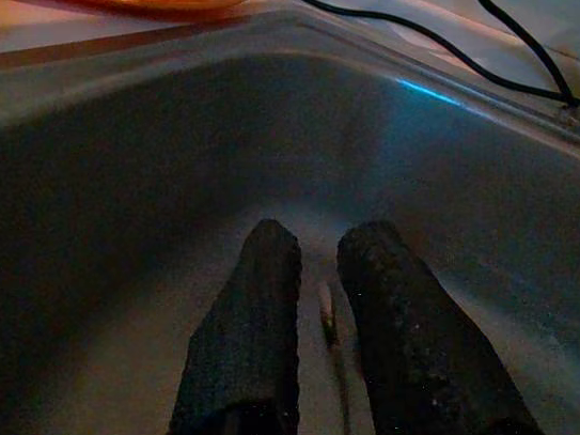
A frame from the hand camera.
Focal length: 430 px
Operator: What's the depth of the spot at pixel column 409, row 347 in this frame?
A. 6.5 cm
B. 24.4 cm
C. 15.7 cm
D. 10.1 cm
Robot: A
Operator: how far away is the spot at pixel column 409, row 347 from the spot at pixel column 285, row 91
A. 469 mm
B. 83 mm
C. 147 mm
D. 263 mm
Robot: D
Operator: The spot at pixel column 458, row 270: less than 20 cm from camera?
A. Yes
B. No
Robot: B
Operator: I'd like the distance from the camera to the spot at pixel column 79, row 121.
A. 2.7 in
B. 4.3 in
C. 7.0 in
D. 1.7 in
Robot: C
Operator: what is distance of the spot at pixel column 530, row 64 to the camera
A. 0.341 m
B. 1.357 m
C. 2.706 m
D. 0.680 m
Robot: A
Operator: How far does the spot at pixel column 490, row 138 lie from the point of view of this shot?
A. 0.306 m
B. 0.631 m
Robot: A
